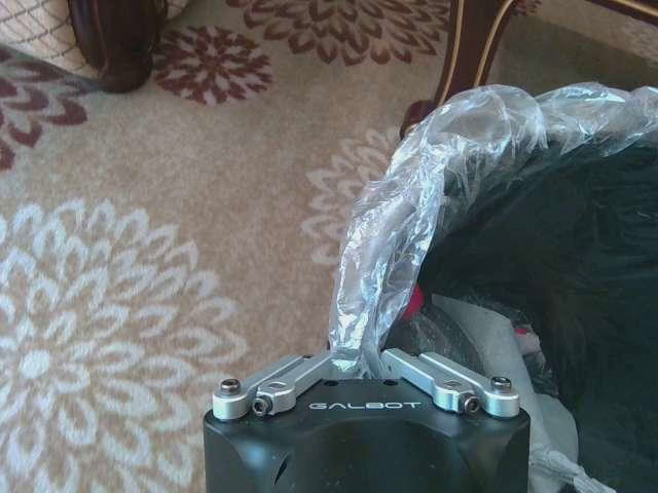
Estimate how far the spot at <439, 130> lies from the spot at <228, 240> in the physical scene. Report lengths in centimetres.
Approximately 44.8 centimetres.

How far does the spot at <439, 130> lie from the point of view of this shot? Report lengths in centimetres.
Approximately 17.0 centimetres.

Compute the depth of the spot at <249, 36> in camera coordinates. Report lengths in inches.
Approximately 31.6 inches.

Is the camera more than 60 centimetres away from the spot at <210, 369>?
Nope.

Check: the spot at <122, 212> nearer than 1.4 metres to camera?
Yep.

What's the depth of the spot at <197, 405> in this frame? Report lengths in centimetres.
Approximately 46.3 centimetres.

